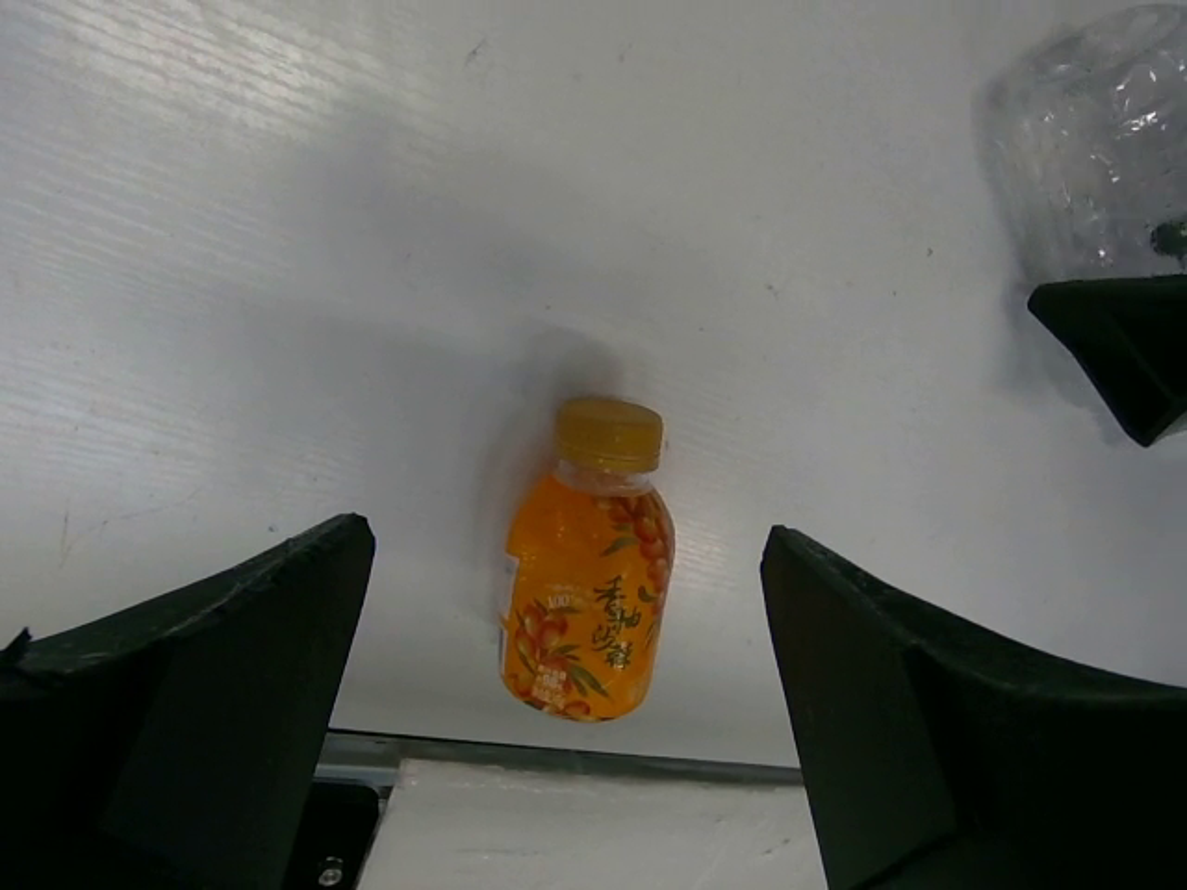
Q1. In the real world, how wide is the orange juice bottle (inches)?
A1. 2.3 inches

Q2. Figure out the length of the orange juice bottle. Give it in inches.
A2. 4.7 inches

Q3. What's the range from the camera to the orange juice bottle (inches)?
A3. 10.1 inches

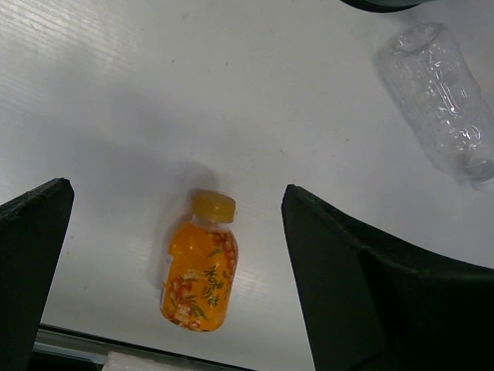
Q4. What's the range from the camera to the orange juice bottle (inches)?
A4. 13.3 inches

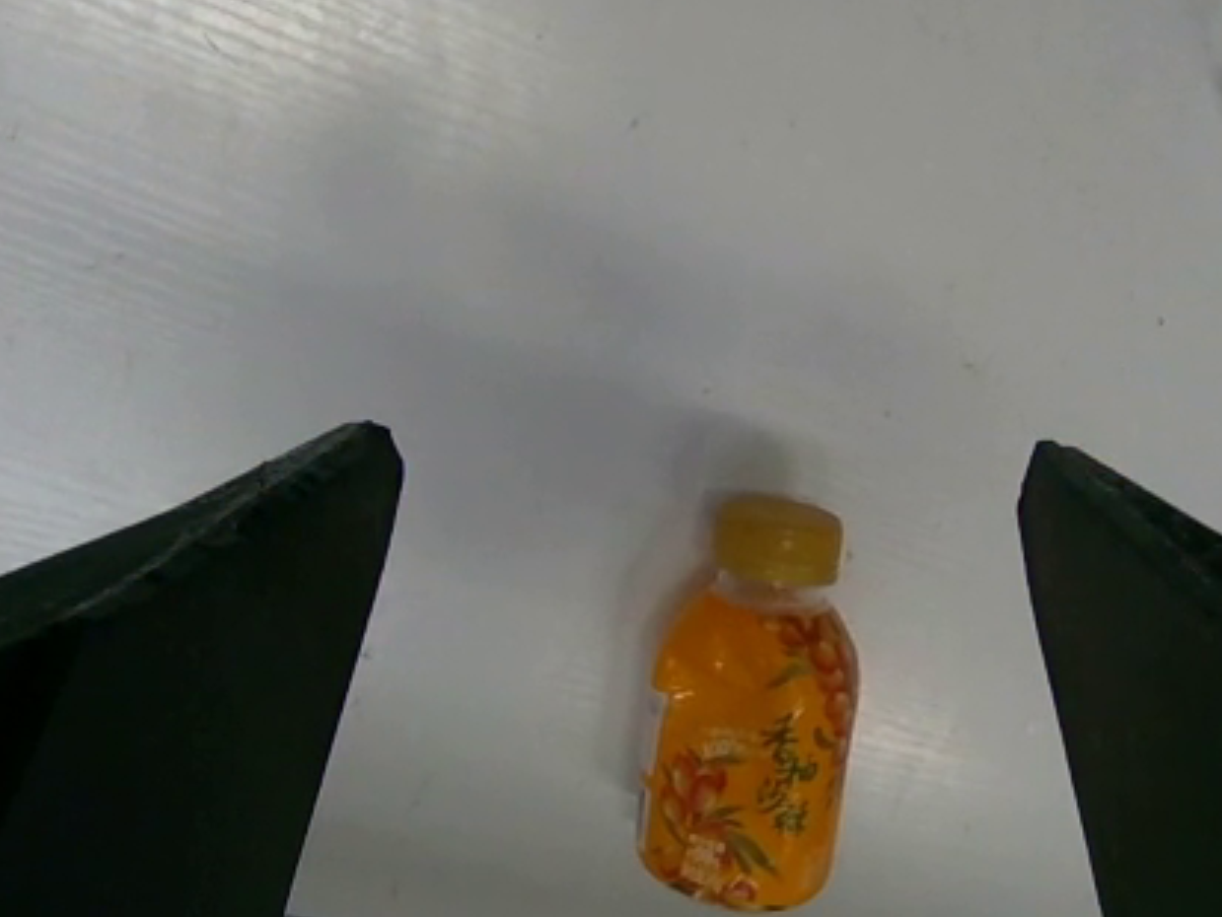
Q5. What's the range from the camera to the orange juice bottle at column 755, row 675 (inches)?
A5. 13.4 inches

